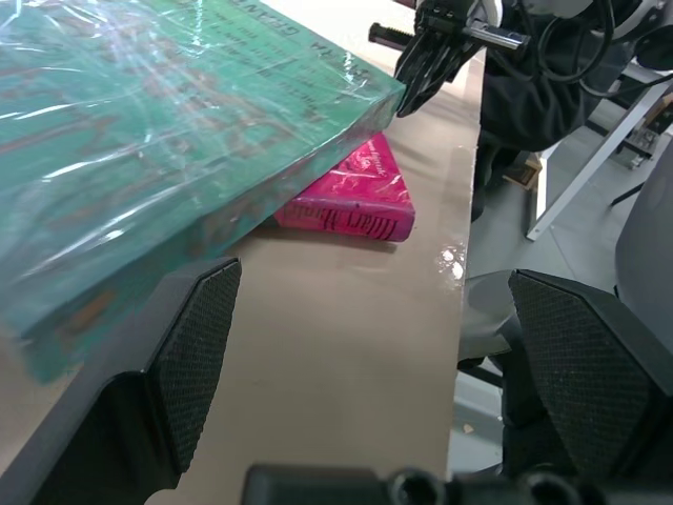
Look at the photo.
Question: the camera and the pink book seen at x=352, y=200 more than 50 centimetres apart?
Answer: no

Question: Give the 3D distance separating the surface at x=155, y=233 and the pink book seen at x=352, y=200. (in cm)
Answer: about 10.2 centimetres

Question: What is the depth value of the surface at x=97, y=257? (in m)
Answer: about 0.117 metres

